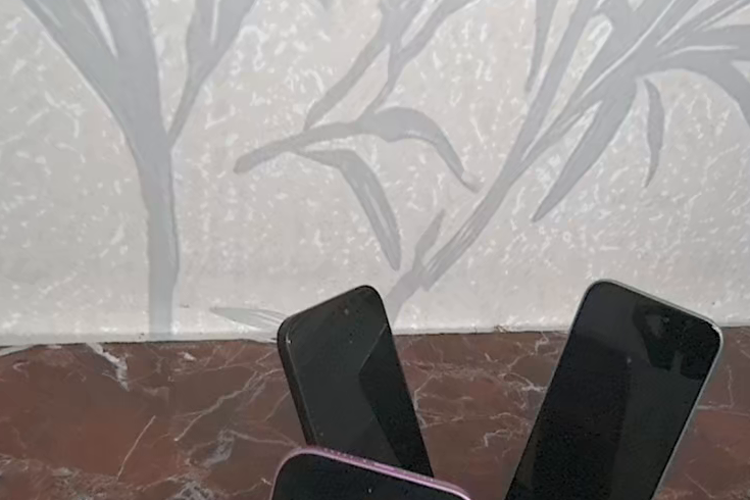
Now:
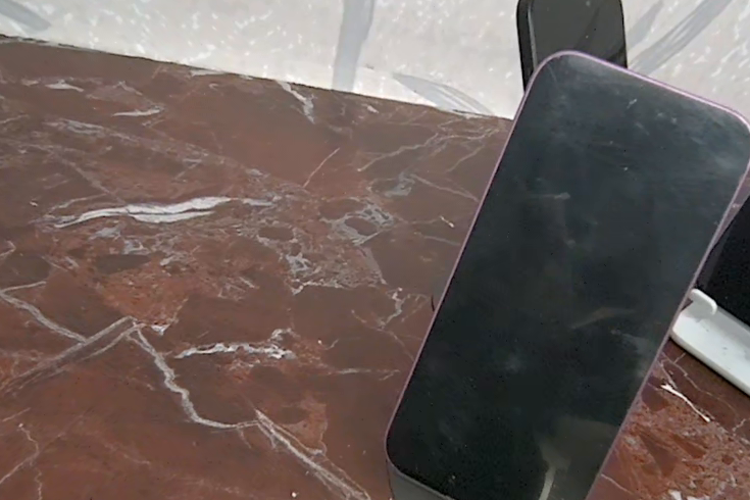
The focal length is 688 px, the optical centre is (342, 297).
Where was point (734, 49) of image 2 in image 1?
[515, 238]
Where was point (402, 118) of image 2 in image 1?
[220, 361]
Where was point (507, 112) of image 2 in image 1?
hidden
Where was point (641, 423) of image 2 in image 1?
out of view
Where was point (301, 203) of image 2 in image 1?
out of view
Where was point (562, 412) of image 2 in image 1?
out of view
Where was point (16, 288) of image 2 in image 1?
out of view
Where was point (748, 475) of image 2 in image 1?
out of view
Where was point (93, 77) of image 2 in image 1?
out of view
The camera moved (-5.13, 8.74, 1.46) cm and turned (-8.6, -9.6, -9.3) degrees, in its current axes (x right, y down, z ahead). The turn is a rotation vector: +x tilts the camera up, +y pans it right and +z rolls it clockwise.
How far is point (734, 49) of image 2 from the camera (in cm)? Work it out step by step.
In image 1: (515, 238)
Lens distortion: small, but non-square pixels can throw off triangulation
Depth by eye ≈ 58.0 cm
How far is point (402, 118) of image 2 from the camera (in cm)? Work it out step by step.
In image 1: (220, 361)
Lens distortion: small, but non-square pixels can throw off triangulation
Depth by eye ≈ 53.5 cm
